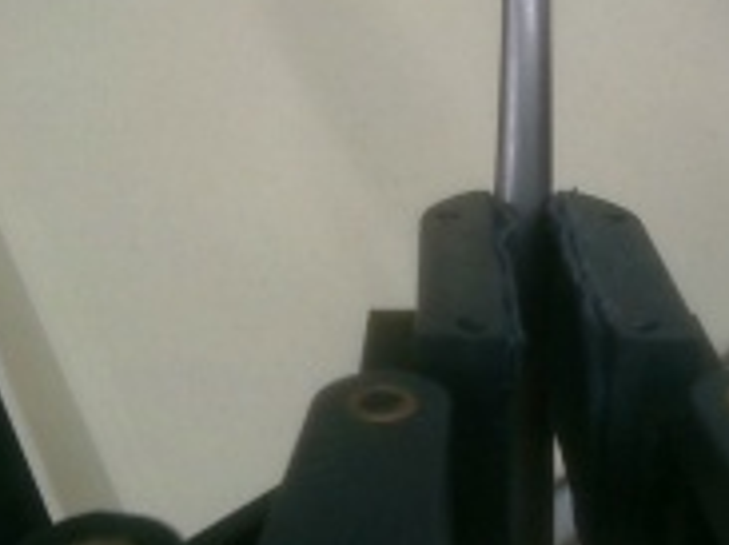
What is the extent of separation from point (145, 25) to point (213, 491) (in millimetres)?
115

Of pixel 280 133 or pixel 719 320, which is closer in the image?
pixel 719 320

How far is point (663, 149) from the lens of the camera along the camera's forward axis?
181 millimetres

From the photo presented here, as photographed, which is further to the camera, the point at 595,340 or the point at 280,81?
the point at 280,81

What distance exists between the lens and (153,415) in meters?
0.197

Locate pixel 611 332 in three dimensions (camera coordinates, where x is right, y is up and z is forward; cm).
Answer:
(2.2, -0.5, 7.4)

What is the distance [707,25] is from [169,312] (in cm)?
13.7

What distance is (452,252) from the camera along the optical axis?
0.289ft

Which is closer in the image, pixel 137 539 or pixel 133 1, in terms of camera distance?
pixel 137 539

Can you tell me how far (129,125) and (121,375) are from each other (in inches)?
2.40

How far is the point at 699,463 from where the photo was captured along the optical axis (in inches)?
2.59

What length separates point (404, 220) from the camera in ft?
0.629

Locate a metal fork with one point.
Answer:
(523, 5)

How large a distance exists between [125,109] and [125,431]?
0.254 feet

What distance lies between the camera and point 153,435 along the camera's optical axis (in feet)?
0.644

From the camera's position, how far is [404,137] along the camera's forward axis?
0.644 feet

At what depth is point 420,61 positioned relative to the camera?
0.200 meters

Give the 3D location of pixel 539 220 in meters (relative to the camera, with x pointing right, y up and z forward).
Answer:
(0.020, 0.006, 0.098)

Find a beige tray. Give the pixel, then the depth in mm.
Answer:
(157, 25), 220 mm
